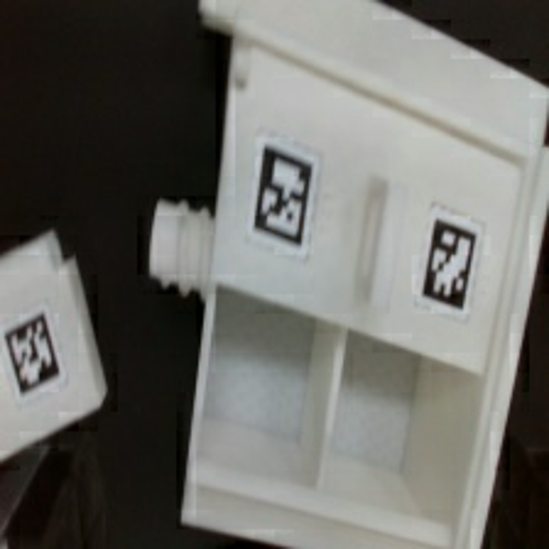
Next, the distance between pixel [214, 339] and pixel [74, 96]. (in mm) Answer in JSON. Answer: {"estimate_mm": 98}
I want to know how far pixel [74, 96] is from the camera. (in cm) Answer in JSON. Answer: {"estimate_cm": 19.3}
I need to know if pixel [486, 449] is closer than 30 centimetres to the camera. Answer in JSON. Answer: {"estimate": true}
